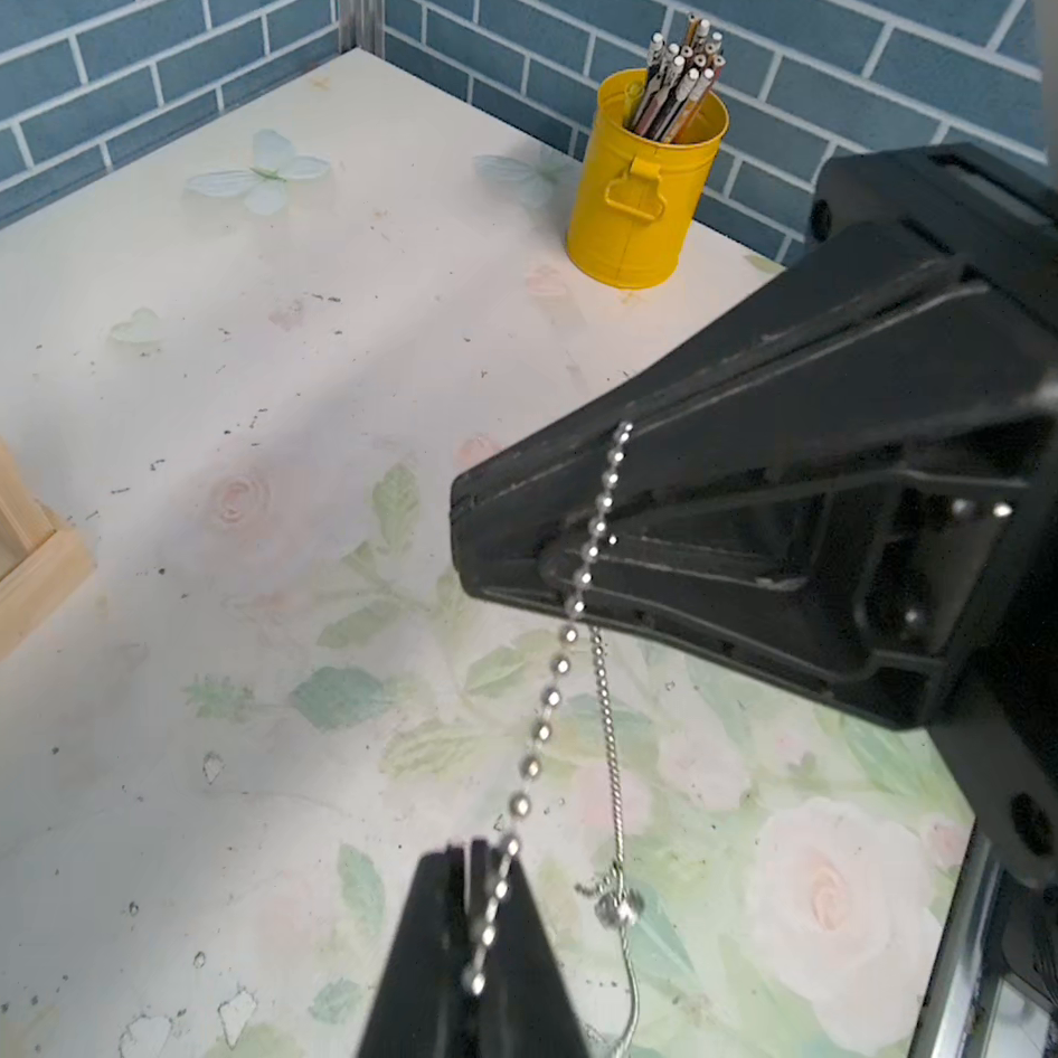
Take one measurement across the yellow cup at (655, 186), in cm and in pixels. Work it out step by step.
Real size: about 8.3 cm
Opposite edges: (585, 163), (697, 201)
Size in the image = sqrt((697 - 585)^2 + (201 - 163)^2) = 118 px
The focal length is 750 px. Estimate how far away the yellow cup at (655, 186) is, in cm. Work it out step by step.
Distance from the camera = focal length * real size / size in the image = 750 * 8.3 / 118 = 52.8 cm
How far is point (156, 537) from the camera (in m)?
0.419
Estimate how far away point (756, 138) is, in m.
0.602
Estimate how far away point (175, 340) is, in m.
0.504
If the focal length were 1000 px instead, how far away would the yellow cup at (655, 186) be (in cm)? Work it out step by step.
Distance from the camera = focal length * real size / size in the image = 1000 * 8.3 / 118 = 70.3 cm
